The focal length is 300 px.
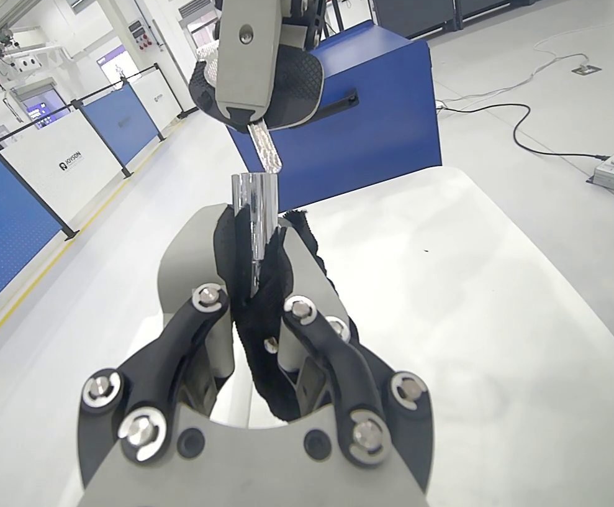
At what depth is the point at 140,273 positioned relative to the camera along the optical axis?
1.86 metres

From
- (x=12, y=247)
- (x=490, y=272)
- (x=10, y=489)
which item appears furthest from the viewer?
(x=12, y=247)

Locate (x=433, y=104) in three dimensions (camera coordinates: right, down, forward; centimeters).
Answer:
(24.1, -28.4, 58.5)

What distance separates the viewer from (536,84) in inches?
77.03

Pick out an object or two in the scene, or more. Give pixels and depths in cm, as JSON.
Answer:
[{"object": "key", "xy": [266, 149], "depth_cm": 13.1}]

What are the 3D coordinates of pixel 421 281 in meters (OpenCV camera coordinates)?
(0.149, 0.036, 0.419)

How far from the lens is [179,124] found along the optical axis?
5.52m

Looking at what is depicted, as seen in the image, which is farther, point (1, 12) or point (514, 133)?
point (1, 12)

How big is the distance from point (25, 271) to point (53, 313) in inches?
42.02

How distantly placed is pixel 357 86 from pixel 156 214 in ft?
7.99

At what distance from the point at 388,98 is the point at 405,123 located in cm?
6.4

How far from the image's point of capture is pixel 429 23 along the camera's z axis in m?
3.37

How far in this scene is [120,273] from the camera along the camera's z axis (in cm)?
195.9

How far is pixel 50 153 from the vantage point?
2818 mm

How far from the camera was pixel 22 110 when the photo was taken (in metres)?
4.08

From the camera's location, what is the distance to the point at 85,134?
332.3 cm

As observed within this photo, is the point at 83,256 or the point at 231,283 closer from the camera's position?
the point at 231,283

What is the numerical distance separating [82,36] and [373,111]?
6.90 meters
